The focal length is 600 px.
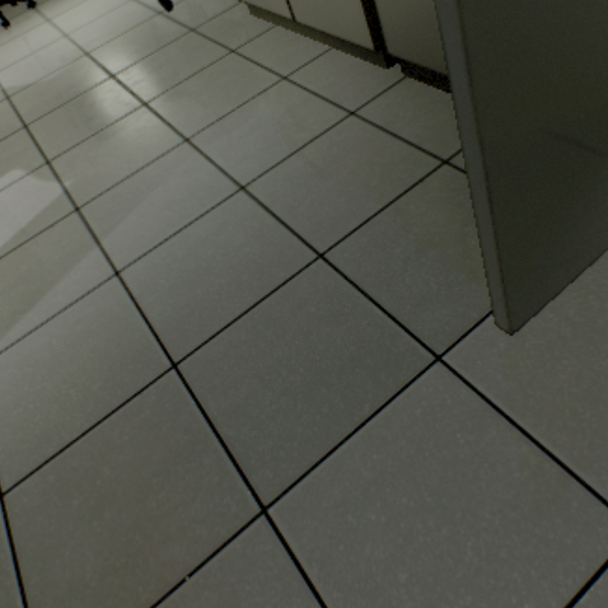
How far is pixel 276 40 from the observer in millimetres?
2731

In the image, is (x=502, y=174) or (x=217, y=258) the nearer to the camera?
(x=502, y=174)

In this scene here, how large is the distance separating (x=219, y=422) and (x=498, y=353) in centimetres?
68

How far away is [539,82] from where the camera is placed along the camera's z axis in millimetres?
955

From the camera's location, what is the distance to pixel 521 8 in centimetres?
84

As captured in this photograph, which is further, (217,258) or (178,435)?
(217,258)

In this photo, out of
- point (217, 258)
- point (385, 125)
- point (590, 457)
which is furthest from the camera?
point (385, 125)

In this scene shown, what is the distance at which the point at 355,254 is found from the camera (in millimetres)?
1692

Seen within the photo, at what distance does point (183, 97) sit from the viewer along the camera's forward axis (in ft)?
8.69

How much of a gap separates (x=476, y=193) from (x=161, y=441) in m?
0.96

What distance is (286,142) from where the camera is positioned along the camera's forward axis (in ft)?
7.07

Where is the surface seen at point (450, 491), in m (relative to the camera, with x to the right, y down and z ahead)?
(0.29, 0.36, 1.22)

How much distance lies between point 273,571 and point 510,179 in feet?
2.87

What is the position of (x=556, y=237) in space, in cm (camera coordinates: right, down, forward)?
(55, -15, 125)

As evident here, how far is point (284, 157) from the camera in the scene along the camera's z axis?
210 centimetres

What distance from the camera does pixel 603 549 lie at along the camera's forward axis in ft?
3.52

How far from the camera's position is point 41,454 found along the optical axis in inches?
64.2

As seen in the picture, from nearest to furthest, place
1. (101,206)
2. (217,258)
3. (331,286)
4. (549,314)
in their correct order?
(549,314) → (331,286) → (217,258) → (101,206)

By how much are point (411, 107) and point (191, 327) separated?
1083 millimetres

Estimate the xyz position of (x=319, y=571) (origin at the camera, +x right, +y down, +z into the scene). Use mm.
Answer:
(35, 495, 1219)

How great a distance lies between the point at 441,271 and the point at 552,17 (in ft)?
2.50

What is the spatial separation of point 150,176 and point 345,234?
0.96 m

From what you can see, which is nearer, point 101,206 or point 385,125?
point 385,125
